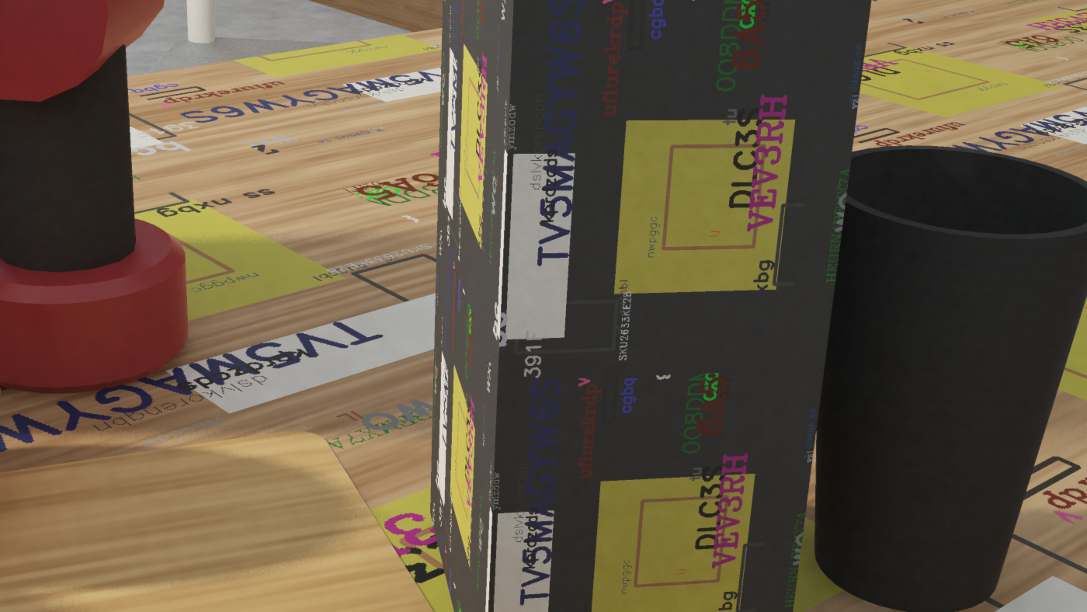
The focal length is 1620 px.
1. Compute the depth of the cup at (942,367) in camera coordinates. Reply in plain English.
The camera's distance to the cup at (942,367) comes out to 36.8 centimetres.
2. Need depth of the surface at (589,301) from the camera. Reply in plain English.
The depth at the surface at (589,301) is 31.3 centimetres.
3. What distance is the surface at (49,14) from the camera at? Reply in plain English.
As far as I can tell, the surface at (49,14) is 44.5 centimetres from the camera.
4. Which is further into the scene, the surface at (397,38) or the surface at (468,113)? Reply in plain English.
Of the surface at (397,38) and the surface at (468,113), the more remote from the camera is the surface at (397,38).
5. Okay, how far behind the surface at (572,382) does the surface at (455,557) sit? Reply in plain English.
The surface at (455,557) is more remote from the camera than the surface at (572,382) by 6.6 centimetres.
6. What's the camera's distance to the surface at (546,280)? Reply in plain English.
Along the camera's viewing axis, the surface at (546,280) is 30.9 centimetres out.
